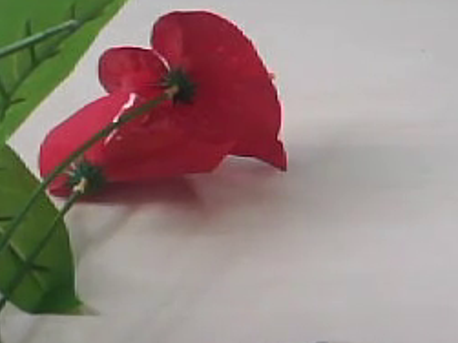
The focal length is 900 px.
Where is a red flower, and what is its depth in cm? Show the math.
Position in the image: (221, 110)
Edge pixels: (152, 31), (164, 177)
Size in pixels = √((164 - 152)² + (177 - 31)²) = 146 px
True size ≈ 6.9 cm
Depth = focal length · true size / size in pixels = 900 · 6.9 / 146 = 42.5 cm
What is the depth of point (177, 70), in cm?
41.3
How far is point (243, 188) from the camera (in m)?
0.453
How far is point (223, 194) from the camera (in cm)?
45.1
